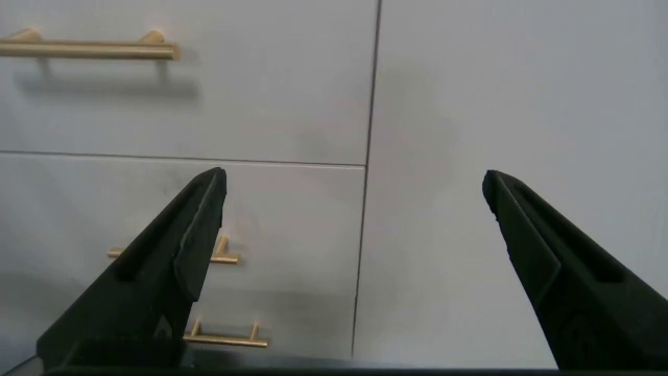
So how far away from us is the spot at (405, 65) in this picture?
I'd say 0.220 metres.
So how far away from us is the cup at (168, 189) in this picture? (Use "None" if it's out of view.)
None
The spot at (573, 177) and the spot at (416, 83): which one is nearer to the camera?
The nearer one is the spot at (416, 83).
